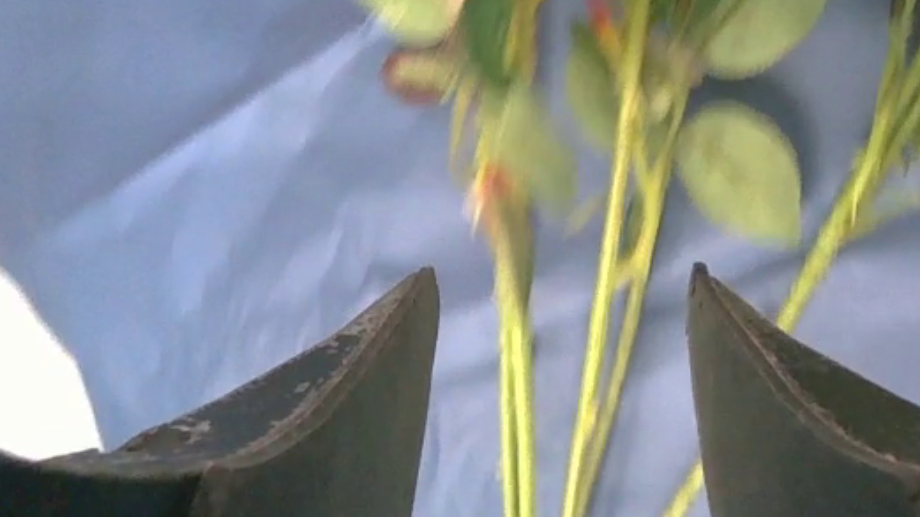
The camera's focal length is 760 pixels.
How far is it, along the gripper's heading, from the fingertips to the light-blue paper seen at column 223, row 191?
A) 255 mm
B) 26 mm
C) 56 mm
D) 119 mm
D
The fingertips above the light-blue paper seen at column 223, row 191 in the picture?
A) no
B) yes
A
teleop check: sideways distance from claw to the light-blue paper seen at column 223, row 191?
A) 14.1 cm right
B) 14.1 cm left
B
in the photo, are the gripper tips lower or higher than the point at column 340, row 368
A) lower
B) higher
B
